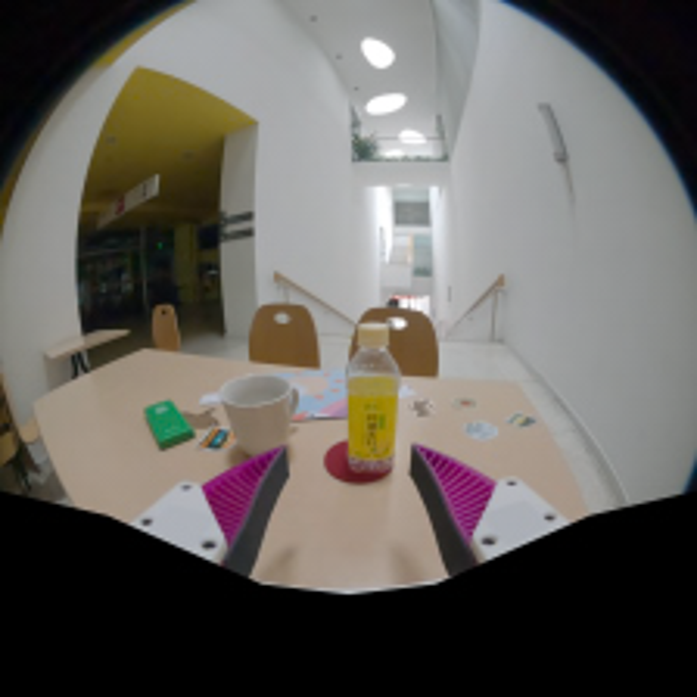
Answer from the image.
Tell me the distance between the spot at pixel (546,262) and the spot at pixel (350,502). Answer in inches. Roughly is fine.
100 inches
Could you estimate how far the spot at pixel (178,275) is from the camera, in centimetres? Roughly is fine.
653 centimetres
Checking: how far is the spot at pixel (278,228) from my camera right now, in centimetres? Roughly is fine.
352 centimetres
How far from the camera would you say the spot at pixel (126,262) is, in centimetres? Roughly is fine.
501 centimetres
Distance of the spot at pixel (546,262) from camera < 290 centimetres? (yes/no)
yes
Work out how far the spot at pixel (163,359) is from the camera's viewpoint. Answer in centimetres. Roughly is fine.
71 centimetres
